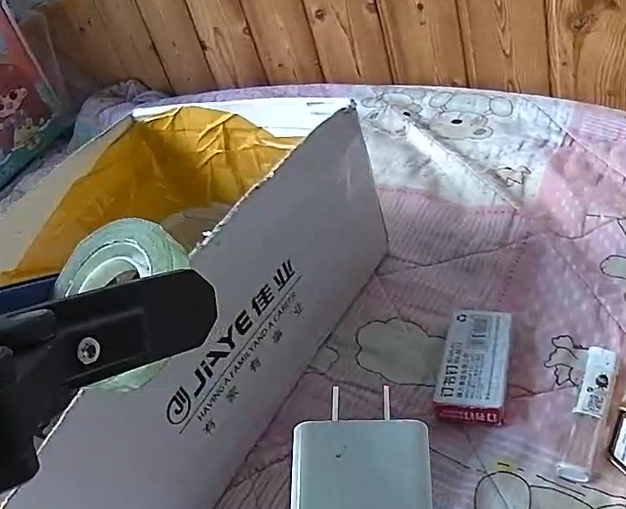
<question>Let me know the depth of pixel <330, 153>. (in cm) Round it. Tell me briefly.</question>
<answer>Pixel <330, 153> is at a depth of 31 centimeters.</answer>
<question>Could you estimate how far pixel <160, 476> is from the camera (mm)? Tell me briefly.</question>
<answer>Pixel <160, 476> lies at roughly 234 millimeters from the camera.</answer>
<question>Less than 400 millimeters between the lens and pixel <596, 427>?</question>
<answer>yes</answer>
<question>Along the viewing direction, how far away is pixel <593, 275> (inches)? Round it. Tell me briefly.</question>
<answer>The estimated depth of pixel <593, 275> from the camera is 13 inches.</answer>
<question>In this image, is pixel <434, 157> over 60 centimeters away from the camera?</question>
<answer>no</answer>
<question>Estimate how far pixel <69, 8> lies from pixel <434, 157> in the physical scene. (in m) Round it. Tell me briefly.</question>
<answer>Pixel <69, 8> lies at a distance from pixel <434, 157> of about 0.68 meters.</answer>
